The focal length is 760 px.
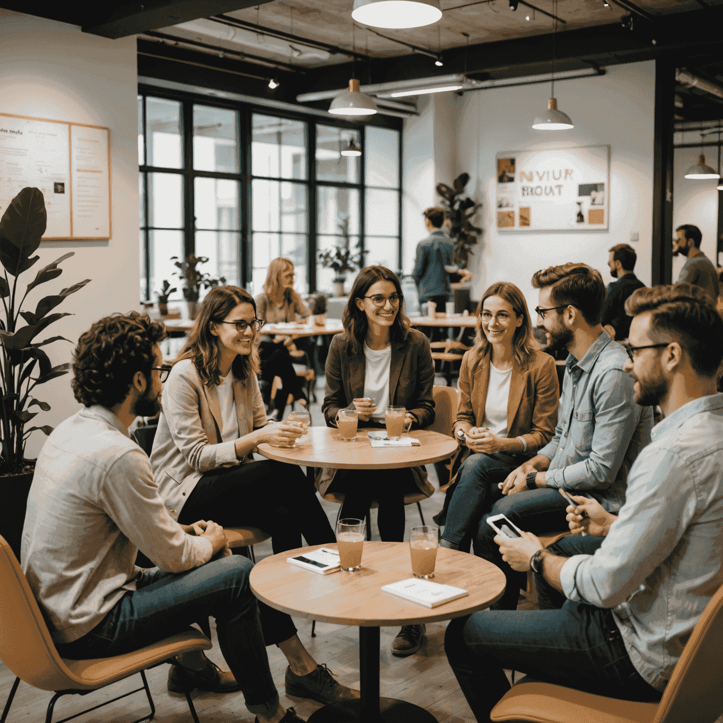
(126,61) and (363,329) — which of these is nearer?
(363,329)

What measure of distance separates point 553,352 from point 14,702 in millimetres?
2196

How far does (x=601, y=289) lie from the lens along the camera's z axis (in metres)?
2.59

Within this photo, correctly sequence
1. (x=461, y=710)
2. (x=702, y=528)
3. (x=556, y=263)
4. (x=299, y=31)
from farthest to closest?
1. (x=556, y=263)
2. (x=299, y=31)
3. (x=461, y=710)
4. (x=702, y=528)

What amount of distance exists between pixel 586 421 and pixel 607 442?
14 centimetres

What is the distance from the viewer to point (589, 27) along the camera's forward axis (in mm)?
7773

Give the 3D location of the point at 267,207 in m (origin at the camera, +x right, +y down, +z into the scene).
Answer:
(-1.20, -1.95, 9.63)

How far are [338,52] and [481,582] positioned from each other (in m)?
7.39

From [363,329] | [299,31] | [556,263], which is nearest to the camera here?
[363,329]

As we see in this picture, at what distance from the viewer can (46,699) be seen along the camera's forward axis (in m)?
2.40

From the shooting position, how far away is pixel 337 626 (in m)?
2.95

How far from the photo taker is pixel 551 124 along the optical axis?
733 cm

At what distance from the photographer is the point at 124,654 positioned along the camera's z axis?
5.96 feet

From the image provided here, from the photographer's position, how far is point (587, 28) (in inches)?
306

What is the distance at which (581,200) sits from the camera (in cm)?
952

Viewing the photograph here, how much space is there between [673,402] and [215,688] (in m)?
1.73

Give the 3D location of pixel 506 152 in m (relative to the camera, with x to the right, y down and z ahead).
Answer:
(1.94, -2.80, 10.12)

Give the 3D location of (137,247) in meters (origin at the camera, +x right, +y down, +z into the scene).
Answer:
(-1.57, -0.80, 5.32)

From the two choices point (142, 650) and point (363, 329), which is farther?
point (363, 329)

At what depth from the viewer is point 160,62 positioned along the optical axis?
7.91 meters

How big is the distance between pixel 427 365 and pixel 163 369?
1.42 metres

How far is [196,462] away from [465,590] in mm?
1274
